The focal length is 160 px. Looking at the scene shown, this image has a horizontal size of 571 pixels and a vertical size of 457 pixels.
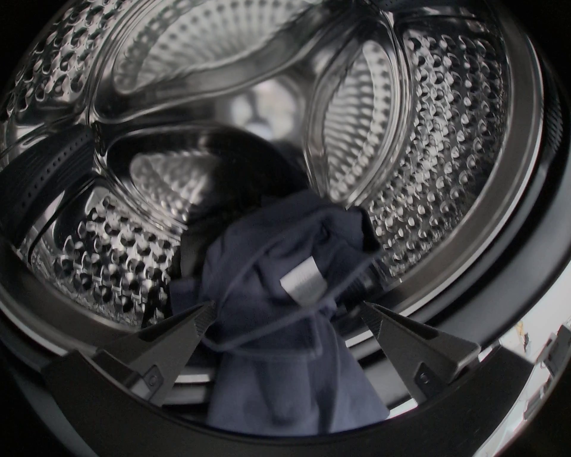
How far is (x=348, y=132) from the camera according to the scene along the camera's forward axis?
19.8cm

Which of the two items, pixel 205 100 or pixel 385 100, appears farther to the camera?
pixel 385 100

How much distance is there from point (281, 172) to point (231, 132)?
0.08 metres

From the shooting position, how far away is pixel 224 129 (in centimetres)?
14.4

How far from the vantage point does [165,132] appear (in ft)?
0.43

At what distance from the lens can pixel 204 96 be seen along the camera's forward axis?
0.381ft

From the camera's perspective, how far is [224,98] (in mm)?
122

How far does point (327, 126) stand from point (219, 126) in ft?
0.43

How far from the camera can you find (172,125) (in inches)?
5.09

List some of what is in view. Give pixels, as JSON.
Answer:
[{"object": "steel drum", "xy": [440, 118]}, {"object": "garment", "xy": [280, 261]}]

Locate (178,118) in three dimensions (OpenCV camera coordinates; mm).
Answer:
(-119, -121, 126)

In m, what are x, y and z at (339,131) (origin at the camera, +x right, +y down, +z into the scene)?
(0.073, -0.136, 0.190)

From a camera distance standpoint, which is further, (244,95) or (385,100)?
(385,100)

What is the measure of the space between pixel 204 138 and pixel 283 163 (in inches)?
3.93

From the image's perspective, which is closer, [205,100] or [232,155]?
[205,100]

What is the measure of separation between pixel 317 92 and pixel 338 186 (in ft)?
0.50

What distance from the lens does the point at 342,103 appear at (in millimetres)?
162

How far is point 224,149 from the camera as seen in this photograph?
0.537 ft
